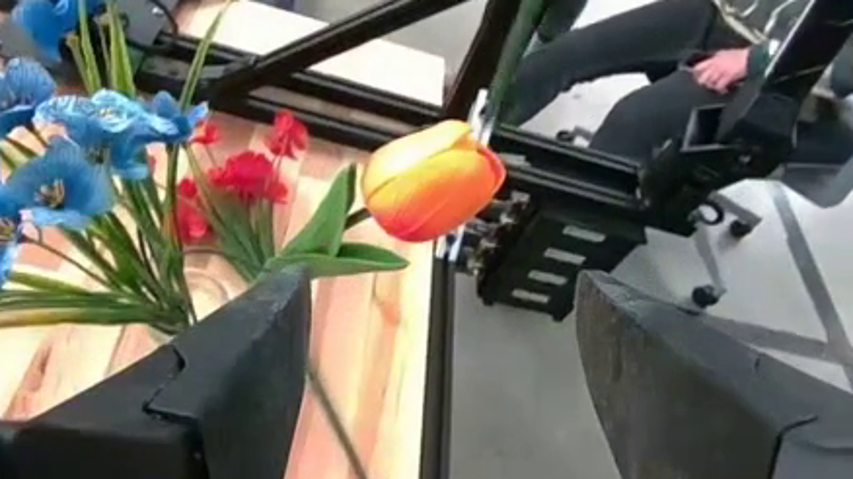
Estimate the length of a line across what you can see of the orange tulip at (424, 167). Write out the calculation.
Actual span ~ 3.3 cm
Endpoints: (408, 135), (455, 229)
Apparent span = sqrt((455 - 408)**2 + (229 - 135)**2) = 105 px
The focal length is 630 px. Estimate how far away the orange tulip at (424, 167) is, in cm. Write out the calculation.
Distance = focal length * actual span / apparent span = 630 * 3.3 / 105 = 19.8 cm
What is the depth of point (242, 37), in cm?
67.3
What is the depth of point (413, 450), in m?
0.445
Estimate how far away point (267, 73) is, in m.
0.565
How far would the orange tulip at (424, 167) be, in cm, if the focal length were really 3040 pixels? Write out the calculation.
Distance = focal length * actual span / apparent span = 3040 * 3.3 / 105 = 95.5 cm
